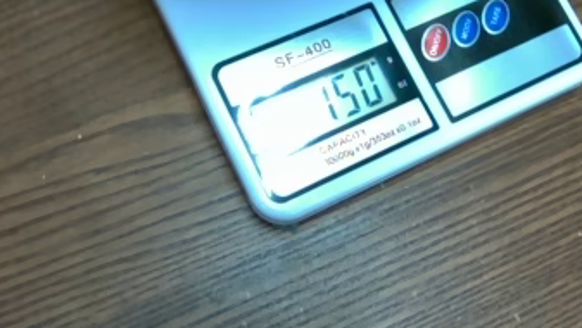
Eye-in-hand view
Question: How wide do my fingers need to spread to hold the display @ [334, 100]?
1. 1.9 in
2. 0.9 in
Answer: 2

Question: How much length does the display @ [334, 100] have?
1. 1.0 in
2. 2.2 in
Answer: 2

